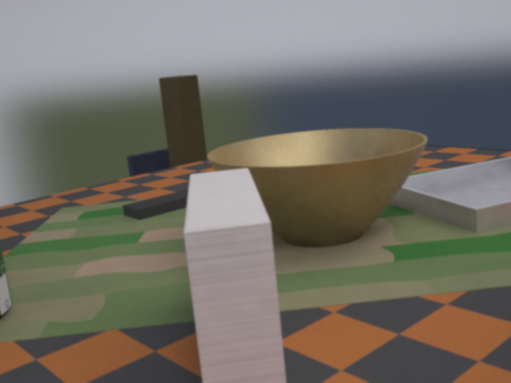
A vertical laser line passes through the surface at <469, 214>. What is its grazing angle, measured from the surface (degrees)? about 0°
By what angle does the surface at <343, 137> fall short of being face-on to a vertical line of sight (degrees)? about 66°
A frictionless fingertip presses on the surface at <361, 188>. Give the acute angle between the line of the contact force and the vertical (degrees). about 57°
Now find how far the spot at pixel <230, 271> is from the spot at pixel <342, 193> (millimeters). about 176 millimeters
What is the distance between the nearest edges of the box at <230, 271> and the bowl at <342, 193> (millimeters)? about 36 millimeters
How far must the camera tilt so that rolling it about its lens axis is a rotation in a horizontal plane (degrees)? about 77°
